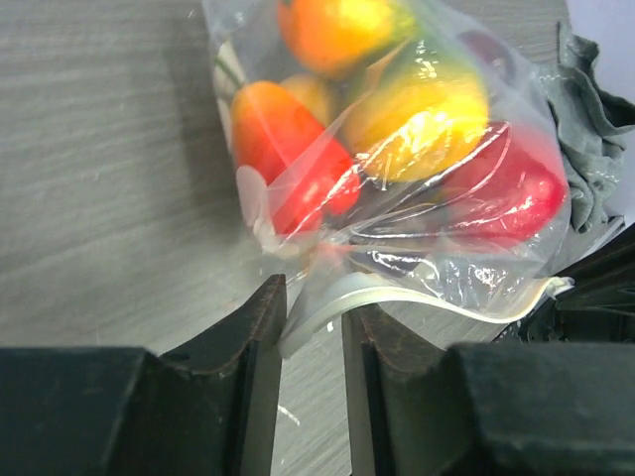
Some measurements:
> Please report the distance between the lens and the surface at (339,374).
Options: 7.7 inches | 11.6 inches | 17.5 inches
11.6 inches
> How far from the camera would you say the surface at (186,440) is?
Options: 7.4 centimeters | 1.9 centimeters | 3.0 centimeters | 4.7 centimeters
4.7 centimeters
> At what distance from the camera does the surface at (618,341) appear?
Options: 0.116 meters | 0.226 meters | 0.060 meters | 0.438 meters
0.438 meters
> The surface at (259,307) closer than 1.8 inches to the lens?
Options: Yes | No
No
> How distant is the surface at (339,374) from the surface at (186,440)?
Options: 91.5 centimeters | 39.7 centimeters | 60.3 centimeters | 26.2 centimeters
26.2 centimeters
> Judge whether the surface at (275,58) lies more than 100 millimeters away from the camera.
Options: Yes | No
Yes
